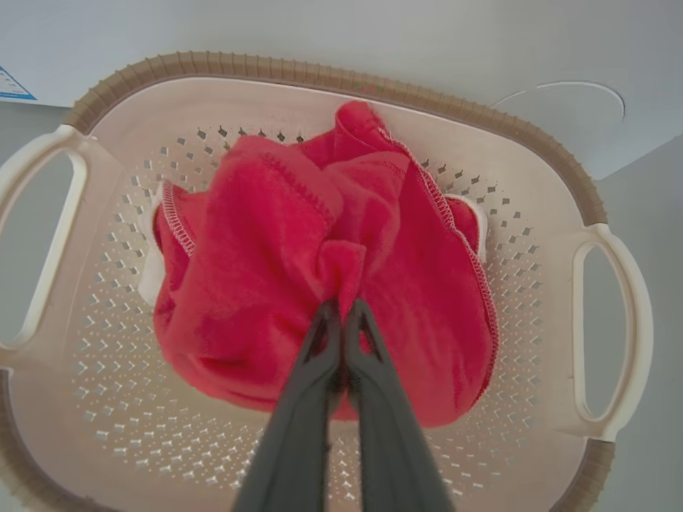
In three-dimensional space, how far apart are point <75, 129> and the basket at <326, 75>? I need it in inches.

6

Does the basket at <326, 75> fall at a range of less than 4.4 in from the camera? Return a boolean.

False

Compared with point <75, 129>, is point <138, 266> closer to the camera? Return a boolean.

False

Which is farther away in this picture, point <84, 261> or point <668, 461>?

point <668, 461>

